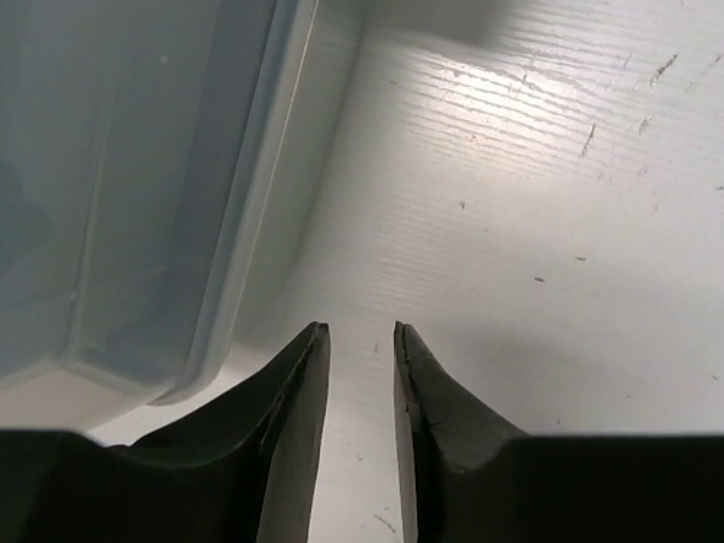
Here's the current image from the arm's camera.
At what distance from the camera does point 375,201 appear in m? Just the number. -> 0.29
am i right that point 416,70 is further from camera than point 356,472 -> no
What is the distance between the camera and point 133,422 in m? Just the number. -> 0.34
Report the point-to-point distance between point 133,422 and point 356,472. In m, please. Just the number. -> 0.14
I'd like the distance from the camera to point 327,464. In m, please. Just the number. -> 0.32
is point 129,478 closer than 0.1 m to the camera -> yes
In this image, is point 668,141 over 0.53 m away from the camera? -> no
